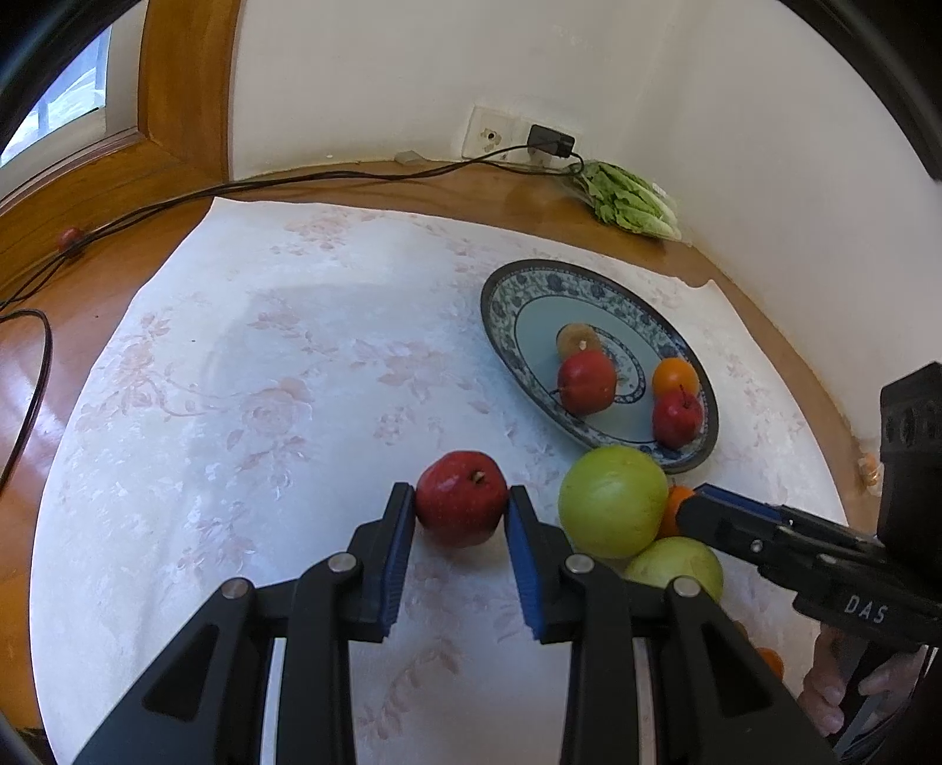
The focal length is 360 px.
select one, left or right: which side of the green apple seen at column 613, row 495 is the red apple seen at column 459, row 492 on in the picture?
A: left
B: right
A
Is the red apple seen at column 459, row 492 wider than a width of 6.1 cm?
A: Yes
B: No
B
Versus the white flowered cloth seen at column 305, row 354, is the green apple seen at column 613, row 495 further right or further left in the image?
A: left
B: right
B
